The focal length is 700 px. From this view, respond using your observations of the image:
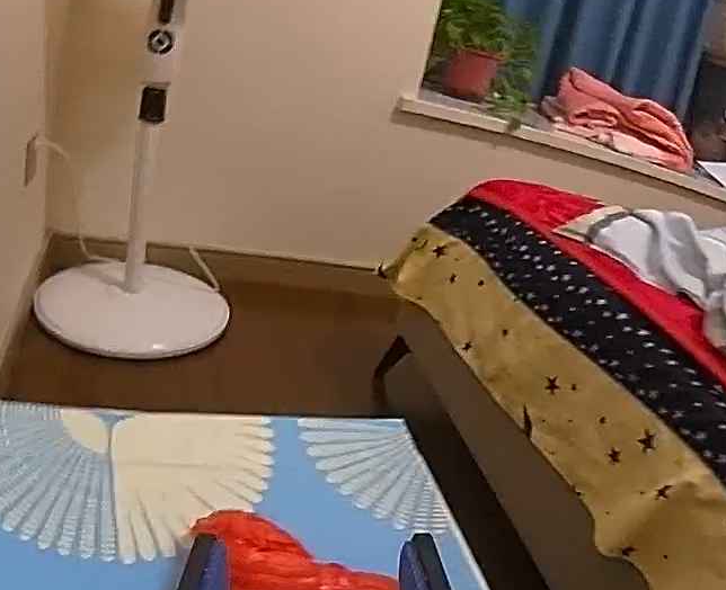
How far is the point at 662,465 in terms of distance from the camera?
0.617 m

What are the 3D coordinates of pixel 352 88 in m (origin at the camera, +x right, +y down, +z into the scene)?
(-0.019, -0.460, 1.498)

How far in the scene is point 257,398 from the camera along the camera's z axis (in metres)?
1.236

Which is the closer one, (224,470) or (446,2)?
(224,470)

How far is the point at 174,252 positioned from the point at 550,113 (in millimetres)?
1219

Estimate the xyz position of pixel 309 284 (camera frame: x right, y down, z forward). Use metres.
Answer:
(-0.129, -0.027, 1.679)

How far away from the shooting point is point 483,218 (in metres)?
1.096

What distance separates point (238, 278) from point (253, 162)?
28.0 cm

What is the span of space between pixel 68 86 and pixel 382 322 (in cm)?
88.0

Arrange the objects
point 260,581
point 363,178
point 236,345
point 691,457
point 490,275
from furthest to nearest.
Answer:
1. point 363,178
2. point 236,345
3. point 490,275
4. point 691,457
5. point 260,581

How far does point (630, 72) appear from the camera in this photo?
2.302m

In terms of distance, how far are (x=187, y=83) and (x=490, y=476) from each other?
39.09 inches

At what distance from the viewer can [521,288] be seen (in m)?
0.930

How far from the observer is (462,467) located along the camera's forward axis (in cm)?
120.4

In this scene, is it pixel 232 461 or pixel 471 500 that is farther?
pixel 471 500

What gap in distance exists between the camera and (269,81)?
4.710ft

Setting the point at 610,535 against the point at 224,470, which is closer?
the point at 224,470

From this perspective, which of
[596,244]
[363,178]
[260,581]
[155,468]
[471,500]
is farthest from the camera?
[363,178]

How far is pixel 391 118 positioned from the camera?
156.0 cm

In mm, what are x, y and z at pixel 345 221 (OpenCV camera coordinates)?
(-40, -175, 1643)

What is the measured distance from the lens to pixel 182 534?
1.451 ft

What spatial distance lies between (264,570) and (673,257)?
68.9 cm

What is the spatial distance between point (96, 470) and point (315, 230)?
1.194 metres
